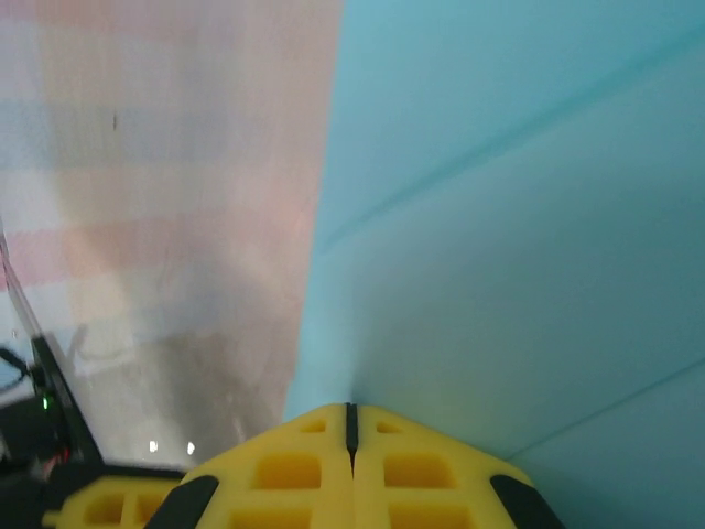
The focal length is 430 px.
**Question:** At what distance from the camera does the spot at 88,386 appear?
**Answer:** Roughly 0.320m.

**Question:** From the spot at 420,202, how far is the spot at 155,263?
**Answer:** Roughly 0.130m.

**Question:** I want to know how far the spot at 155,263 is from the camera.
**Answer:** Roughly 0.169m.

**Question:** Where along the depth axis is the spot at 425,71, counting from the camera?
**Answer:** Roughly 0.068m.

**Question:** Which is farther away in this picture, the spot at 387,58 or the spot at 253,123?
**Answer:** The spot at 253,123.

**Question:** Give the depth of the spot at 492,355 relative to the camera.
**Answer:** Roughly 0.069m.

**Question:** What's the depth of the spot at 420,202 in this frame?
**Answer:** Roughly 0.073m.

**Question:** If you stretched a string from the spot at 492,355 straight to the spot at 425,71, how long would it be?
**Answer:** Roughly 0.046m.

